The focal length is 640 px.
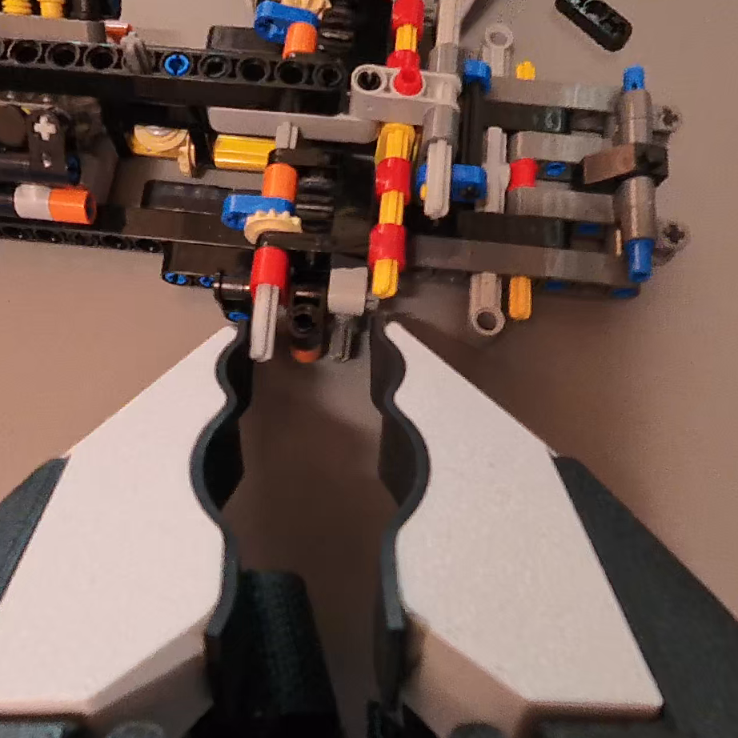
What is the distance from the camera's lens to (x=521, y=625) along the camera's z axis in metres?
0.070

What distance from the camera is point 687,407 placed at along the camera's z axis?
16.1 cm

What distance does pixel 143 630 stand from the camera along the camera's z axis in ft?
0.218

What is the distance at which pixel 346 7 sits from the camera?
0.153 metres

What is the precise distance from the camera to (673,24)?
192 millimetres
